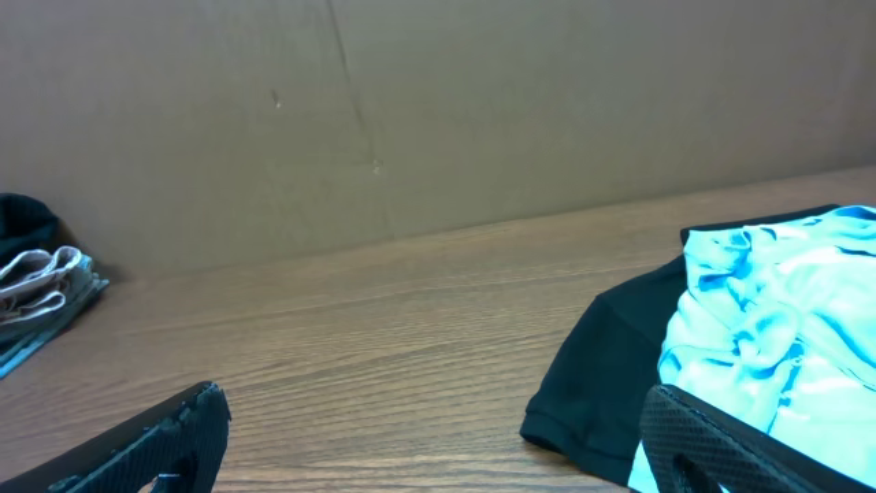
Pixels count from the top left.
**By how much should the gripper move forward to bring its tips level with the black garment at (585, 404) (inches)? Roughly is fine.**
About 6 inches along the axis.

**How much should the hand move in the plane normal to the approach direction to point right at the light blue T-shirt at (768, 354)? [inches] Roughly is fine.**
Go 8 inches to the right and 4 inches down.

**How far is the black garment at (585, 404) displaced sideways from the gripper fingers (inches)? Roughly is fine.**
Around 4 inches to the right.

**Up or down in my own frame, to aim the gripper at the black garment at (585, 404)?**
In the gripper's frame, pointing straight at the black garment at (585, 404) requires the gripper to move down.

